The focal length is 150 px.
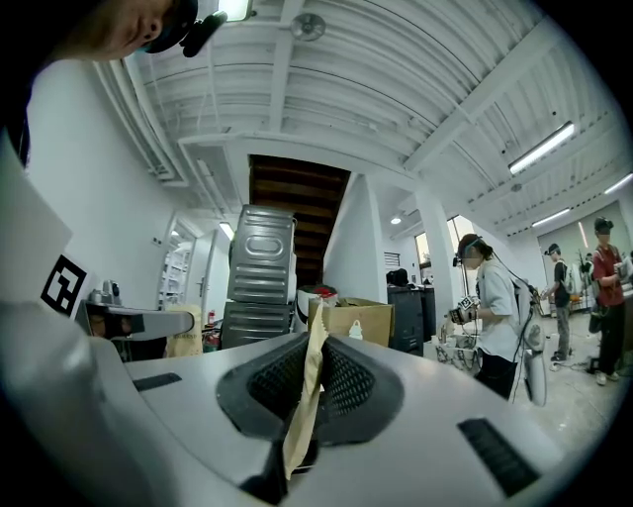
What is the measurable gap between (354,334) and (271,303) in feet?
2.08

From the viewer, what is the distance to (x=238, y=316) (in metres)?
1.00

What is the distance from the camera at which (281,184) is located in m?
1.82

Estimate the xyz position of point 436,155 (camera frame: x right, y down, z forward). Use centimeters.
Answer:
(140.7, -120.9, 128.3)

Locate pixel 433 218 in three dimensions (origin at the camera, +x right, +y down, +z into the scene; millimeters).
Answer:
(1450, -500, 1562)

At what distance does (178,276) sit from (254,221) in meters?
3.25

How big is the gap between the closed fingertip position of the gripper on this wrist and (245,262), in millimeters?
1137

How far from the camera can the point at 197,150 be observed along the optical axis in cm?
122.6

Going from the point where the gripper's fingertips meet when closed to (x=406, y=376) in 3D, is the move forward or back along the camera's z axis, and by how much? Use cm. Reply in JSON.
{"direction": "back", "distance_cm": 5.6}

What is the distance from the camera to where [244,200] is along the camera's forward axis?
2.10m

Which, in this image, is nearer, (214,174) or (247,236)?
(247,236)

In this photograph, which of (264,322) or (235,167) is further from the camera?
(235,167)

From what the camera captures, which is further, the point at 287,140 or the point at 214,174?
the point at 214,174

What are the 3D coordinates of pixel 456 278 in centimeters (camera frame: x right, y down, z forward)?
(157.5, 22.9, 133.0)

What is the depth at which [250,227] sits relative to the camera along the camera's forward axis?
117.6 cm

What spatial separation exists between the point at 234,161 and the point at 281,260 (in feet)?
4.29

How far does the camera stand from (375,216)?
1.52m

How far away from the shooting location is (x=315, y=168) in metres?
1.74

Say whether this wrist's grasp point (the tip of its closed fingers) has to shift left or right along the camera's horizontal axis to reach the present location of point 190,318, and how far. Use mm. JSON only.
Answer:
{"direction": "left", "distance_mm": 150}

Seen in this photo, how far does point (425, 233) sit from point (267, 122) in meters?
2.25

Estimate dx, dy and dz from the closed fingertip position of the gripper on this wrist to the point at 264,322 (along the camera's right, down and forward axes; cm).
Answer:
(-38.7, 42.5, 93.5)

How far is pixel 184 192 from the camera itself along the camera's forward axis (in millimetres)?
1773

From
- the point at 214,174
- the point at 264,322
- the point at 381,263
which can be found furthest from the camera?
the point at 214,174

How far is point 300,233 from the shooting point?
94.52 inches

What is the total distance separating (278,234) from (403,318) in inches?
58.73

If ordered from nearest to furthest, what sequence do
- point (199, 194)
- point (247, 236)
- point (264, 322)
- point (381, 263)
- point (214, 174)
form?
1. point (264, 322)
2. point (247, 236)
3. point (381, 263)
4. point (214, 174)
5. point (199, 194)

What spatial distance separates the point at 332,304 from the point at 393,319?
19.21 inches
